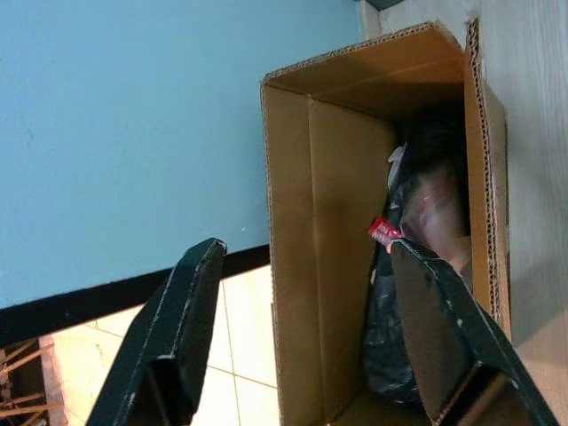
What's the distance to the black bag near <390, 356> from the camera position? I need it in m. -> 0.465 m from the camera.
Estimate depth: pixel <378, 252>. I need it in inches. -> The camera is 19.9 in from pixel <378, 252>.
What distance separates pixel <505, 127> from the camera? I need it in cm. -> I'd estimate 53.3 cm.
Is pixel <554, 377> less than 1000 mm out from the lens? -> yes
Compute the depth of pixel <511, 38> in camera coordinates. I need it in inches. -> Looks like 21.7 in.
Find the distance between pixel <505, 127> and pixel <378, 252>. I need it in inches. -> roughly 10.5 in
